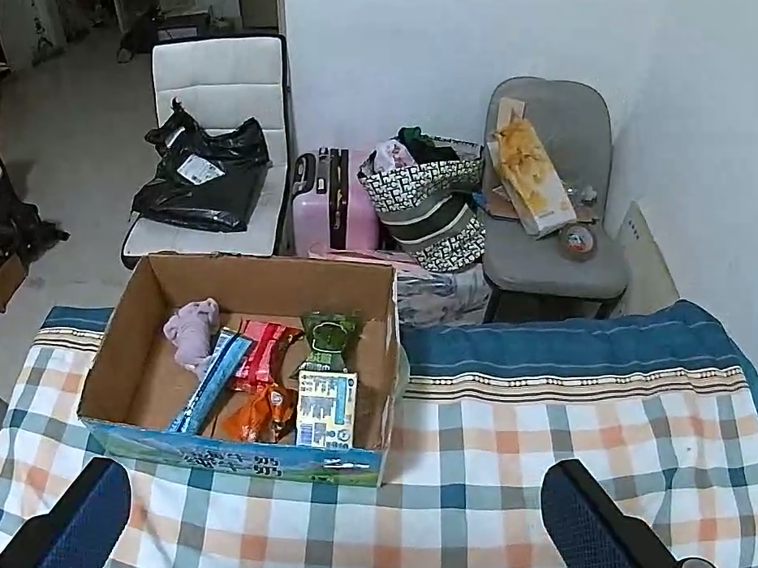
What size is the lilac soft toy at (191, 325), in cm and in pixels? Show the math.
Physical span ~ 8.8 cm
Endpoints: (180, 366), (199, 301)
Apparent span = sqrt((199 - 180)**2 + (366 - 301)**2) = 68 px
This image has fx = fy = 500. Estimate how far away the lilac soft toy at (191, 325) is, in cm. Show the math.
Depth = focal length * physical span / apparent span = 500 * 8.8 / 68 = 64.7 cm
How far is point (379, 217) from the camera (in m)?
1.249
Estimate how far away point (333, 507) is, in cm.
51.8
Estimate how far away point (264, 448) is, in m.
0.459
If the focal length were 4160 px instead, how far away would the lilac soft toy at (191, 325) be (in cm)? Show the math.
Depth = focal length * physical span / apparent span = 4160 * 8.8 / 68 = 538.4 cm
